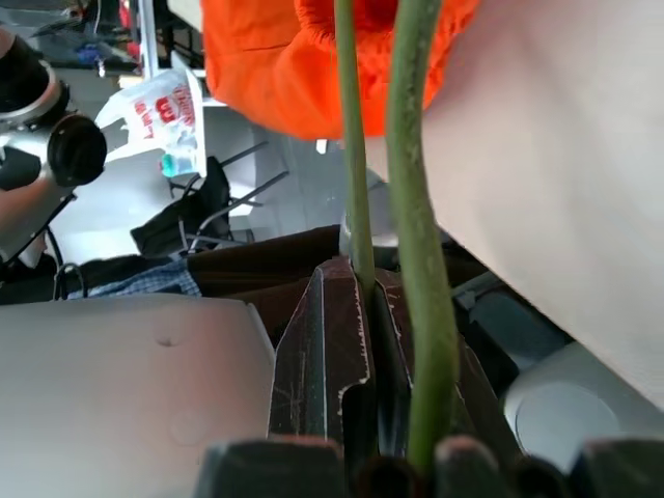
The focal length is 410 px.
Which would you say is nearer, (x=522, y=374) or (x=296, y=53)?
(x=296, y=53)

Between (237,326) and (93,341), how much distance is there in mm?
91

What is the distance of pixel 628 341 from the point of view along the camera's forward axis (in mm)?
148

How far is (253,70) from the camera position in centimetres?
26.7

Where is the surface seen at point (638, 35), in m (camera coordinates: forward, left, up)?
(0.121, -0.093, 0.064)

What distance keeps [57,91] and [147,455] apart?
0.338 metres

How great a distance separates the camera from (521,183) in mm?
166

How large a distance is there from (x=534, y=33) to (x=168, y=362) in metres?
0.252

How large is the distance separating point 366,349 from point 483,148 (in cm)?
14.4

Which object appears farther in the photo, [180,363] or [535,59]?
[180,363]

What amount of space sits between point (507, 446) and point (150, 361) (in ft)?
0.776

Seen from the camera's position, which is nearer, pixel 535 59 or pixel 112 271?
pixel 535 59

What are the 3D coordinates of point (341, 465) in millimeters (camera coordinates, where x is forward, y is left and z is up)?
(45, -2, -24)

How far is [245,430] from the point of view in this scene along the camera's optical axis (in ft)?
0.776

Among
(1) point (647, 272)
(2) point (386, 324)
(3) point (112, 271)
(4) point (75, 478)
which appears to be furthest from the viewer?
(3) point (112, 271)

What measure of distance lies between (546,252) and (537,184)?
0.028m

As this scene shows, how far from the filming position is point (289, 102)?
0.227m

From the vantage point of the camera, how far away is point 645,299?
0.138 metres

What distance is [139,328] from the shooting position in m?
0.264

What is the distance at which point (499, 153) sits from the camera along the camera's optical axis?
17.1cm

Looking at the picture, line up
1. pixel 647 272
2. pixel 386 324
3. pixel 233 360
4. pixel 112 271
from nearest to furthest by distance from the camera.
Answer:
1. pixel 386 324
2. pixel 647 272
3. pixel 233 360
4. pixel 112 271

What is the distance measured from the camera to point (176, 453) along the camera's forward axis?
213mm

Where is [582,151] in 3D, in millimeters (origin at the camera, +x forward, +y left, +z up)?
(143, -90, 34)
